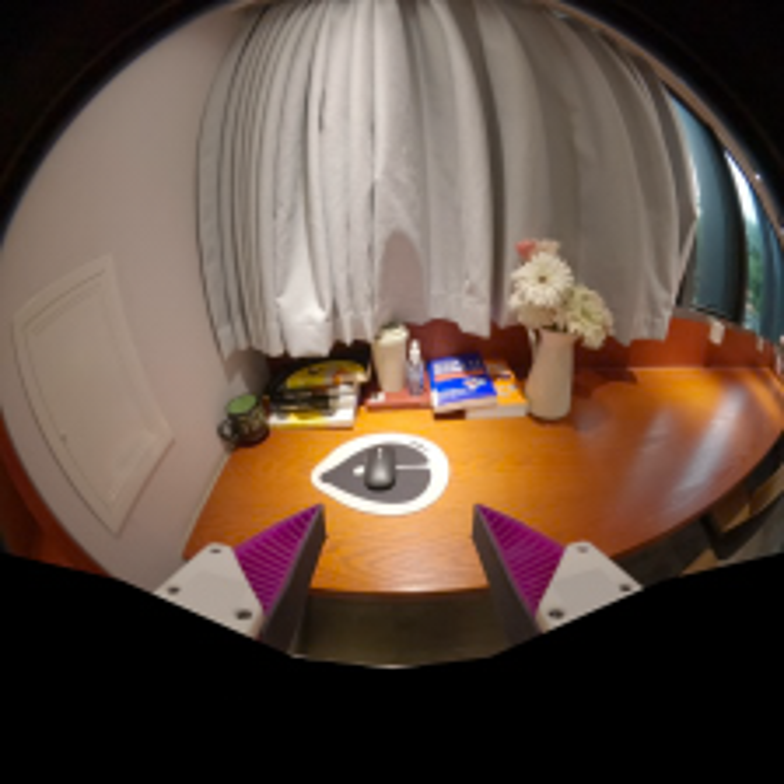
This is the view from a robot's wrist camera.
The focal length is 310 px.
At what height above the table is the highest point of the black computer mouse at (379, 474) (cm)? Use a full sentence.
Measured up from the table, the highest point of the black computer mouse at (379, 474) is at 1.9 centimetres.

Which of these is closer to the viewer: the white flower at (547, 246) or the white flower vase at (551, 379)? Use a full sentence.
Checking the white flower at (547, 246) against the white flower vase at (551, 379), the one with less depth is the white flower.

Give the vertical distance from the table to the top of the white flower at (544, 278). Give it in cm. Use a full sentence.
Measured up from the table, the highest point of the white flower at (544, 278) is at 36.8 centimetres.

